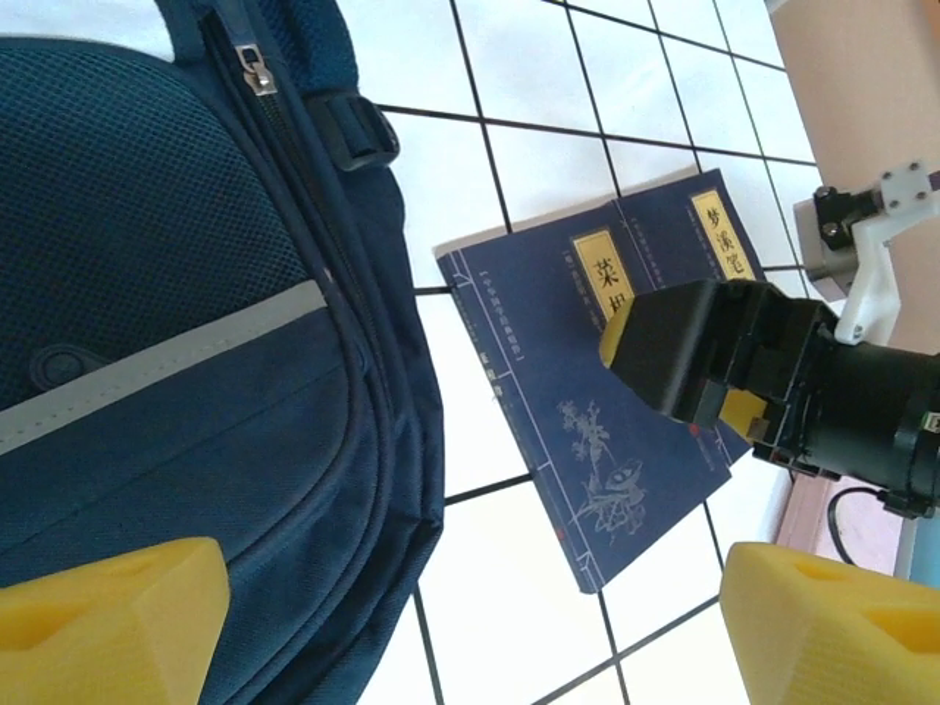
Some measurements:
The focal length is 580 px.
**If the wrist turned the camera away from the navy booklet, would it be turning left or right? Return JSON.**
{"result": "left"}

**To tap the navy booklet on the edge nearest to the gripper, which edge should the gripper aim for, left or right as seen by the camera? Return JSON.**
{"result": "left"}

